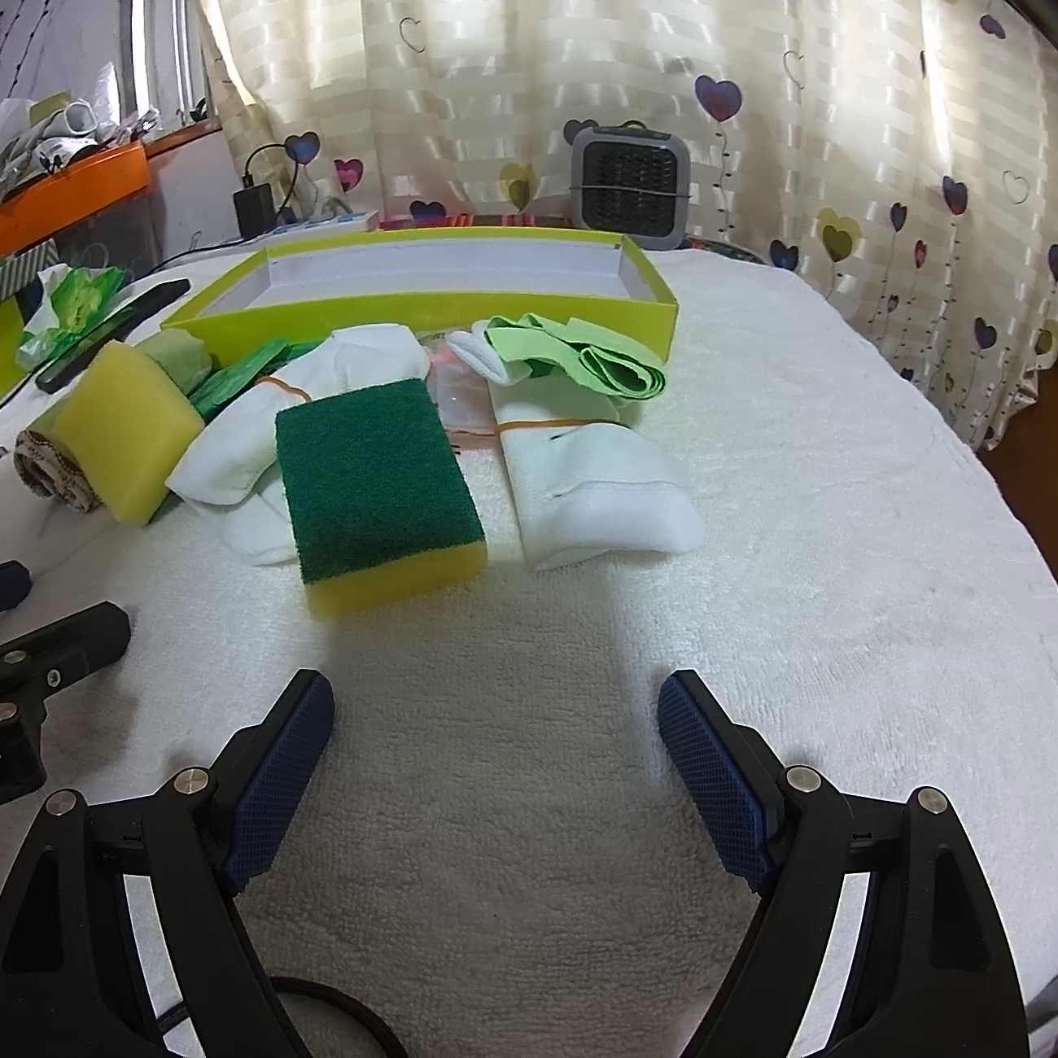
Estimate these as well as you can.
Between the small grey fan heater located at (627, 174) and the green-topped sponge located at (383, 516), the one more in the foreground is the green-topped sponge.
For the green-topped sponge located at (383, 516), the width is 4.4 centimeters.
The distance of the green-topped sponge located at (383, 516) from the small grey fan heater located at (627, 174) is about 46.5 centimeters.
